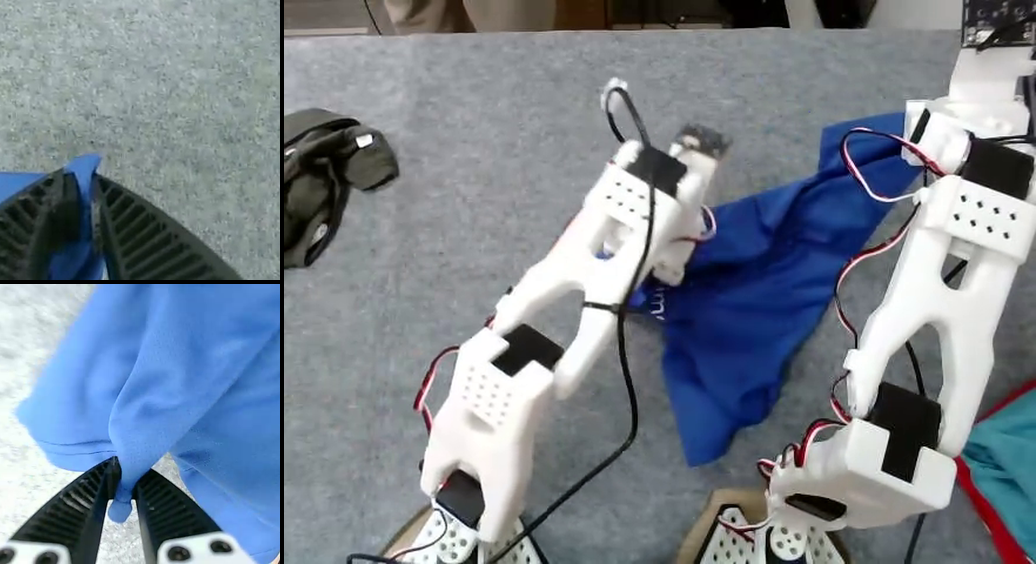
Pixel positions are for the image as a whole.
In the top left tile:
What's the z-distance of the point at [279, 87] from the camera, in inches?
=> I'd estimate 13.8 in.
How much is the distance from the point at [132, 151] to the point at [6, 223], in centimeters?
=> approx 20.9 cm
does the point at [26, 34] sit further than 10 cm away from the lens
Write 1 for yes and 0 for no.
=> 1
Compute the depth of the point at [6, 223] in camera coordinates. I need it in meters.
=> 0.109 m, roughly.
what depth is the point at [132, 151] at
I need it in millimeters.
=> The point at [132, 151] sits about 316 mm away.
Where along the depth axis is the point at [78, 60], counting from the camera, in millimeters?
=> Estimated at 327 mm.
